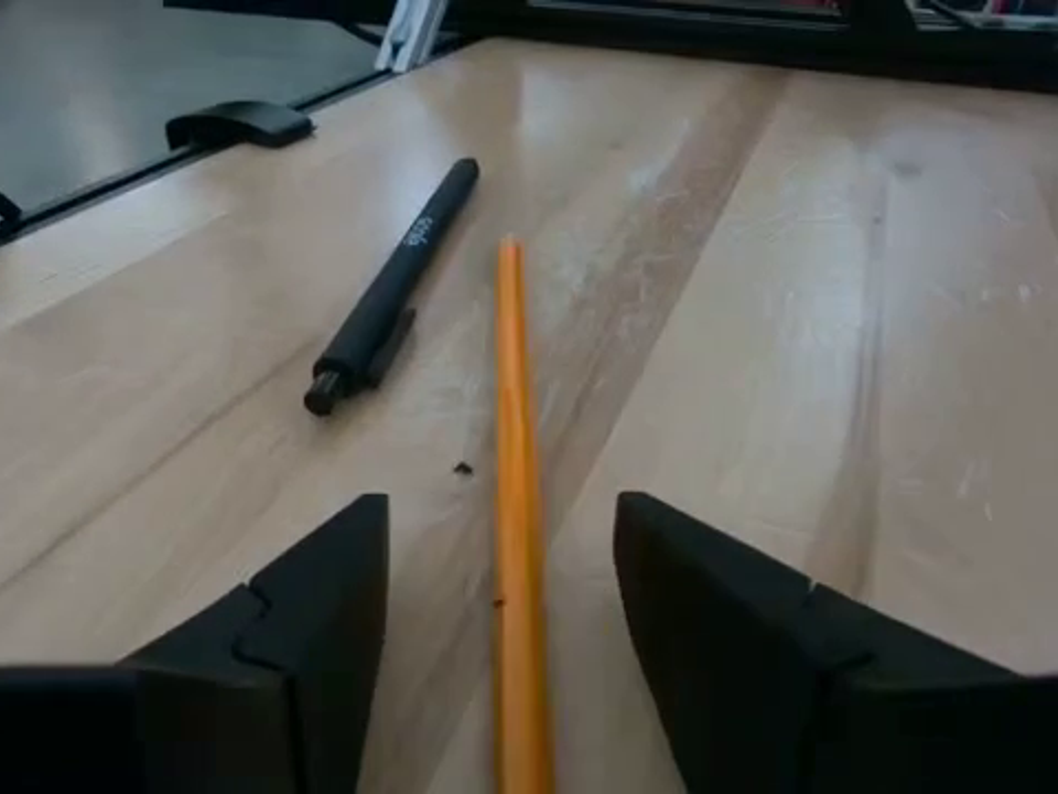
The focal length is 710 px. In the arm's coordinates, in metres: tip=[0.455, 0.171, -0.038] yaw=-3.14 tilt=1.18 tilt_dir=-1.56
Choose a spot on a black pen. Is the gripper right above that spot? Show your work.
Black pen: at (351, 365)
Where the gripper would land: (497, 547)
Error right in the image ≈ -0.028 m
Error up in the image ≈ 0.049 m
Image right, in the arm's axes = (cos(yaw), sin(yaw)) = (cos(-3.14), sin(-3.14)) = (-1.000, -0.002)
Image up, in the arm's axes = (-sin(yaw), cos(yaw)) = (0.002, -1.000)
Move = error right × image right + error up × image up = -0.028 × (-1.000, -0.002) + 0.049 × (0.002, -1.000) = (0.028, -0.049) m
New position = tip + move = (0.455, 0.171) + (0.028, -0.049) = (0.483, 0.122) m
Distance to move = √(0.028² + (-0.049)²) = 0.056 m
Lined up (within 0.02 m)? 0.056 ≥ 0.02, so no
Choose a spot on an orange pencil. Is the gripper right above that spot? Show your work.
Orange pencil: at (523, 704)
Where the gripper would land: (497, 547)
Error right in the image ≈ 0.001 m
Error up in the image ≈ -0.026 m
Image right, in the arm's axes = (cos(yaw), sin(yaw)) = (cos(-3.14), sin(-3.14)) = (-1.000, -0.002)
Image up, in the arm's axes = (-sin(yaw), cos(yaw)) = (0.002, -1.000)
Move = error right × image right + error up × image up = 0.001 × (-1.000, -0.002) + (-0.026) × (0.002, -1.000) = (-0.001, 0.026) m
New position = tip + move = (0.455, 0.171) + (-0.001, 0.026) = (0.454, 0.197) m
Distance to move = √((-0.001)² + 0.026²) = 0.026 m
Lined up (within 0.02 m)? 0.026 ≥ 0.02, so no
